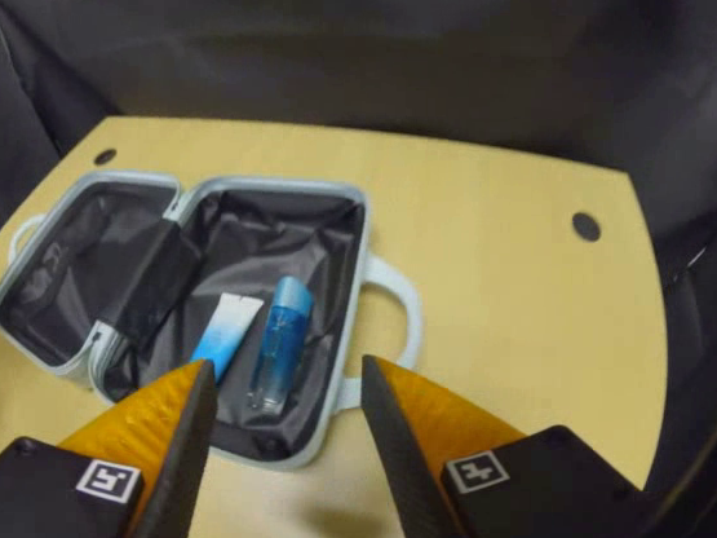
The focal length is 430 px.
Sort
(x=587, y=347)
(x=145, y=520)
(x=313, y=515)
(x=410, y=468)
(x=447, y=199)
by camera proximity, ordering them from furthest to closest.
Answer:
(x=447, y=199) > (x=587, y=347) > (x=313, y=515) > (x=410, y=468) > (x=145, y=520)

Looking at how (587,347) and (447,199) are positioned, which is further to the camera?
(447,199)

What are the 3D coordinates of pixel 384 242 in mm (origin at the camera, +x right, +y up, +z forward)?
(33, 37, 518)

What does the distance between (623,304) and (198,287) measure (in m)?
0.498

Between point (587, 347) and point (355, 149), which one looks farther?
point (355, 149)

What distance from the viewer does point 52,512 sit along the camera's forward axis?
0.054 meters

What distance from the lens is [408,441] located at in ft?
0.351

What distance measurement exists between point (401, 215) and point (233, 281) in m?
0.234

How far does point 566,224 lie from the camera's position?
1.716ft

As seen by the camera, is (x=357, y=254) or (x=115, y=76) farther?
(x=115, y=76)

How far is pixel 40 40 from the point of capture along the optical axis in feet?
1.530

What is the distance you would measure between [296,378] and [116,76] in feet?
2.168

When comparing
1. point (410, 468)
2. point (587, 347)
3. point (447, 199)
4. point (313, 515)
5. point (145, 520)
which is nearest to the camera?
point (145, 520)

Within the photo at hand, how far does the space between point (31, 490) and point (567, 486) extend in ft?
0.376

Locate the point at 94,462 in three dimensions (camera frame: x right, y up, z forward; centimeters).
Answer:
(-5.6, -5.3, 7.3)

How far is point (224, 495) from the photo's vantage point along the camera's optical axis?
1.086ft

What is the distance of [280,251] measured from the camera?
470 millimetres

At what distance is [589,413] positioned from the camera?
0.364m

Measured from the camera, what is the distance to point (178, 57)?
591mm

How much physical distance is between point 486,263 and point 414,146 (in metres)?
0.259

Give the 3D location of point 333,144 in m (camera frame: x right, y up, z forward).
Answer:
(-0.034, 0.224, 0.650)

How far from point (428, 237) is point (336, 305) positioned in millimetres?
176

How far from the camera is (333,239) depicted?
470mm
